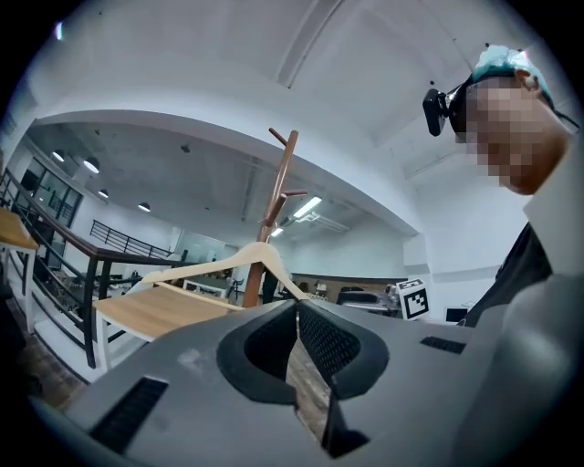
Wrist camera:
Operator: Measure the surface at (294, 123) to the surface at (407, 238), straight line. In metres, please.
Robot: 2.54 m
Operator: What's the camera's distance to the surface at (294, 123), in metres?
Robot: 1.21 m
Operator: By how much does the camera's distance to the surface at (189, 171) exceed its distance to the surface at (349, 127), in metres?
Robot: 1.17 m
